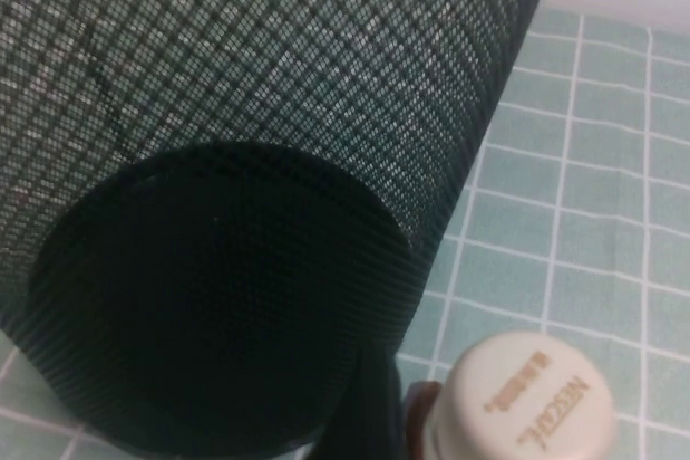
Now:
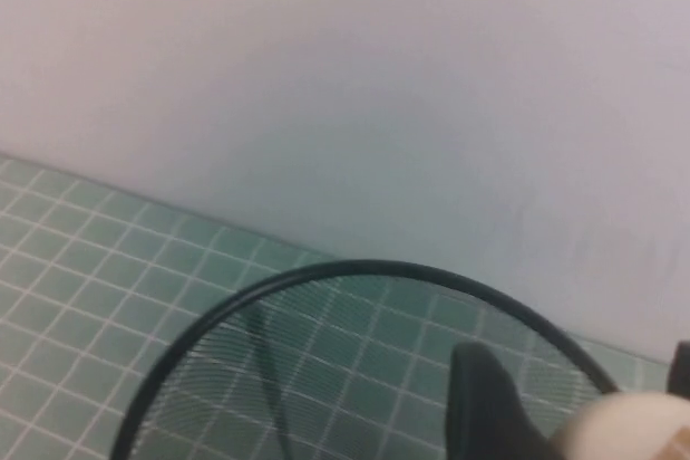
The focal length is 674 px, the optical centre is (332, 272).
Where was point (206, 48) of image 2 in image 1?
out of view
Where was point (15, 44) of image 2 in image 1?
out of view
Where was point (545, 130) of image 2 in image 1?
out of view
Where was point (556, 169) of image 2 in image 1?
out of view
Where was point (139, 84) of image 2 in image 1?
out of view
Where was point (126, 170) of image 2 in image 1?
out of view
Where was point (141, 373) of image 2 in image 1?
out of view
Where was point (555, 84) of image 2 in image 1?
out of view
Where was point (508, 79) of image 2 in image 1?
out of view
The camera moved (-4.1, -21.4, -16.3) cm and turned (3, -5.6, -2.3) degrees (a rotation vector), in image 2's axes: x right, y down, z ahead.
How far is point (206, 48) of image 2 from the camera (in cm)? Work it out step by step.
In image 1: out of view, so can't triangulate
Estimated depth: about 53.6 cm
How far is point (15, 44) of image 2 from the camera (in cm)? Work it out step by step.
In image 1: out of view, so can't triangulate
Estimated depth: about 62.7 cm
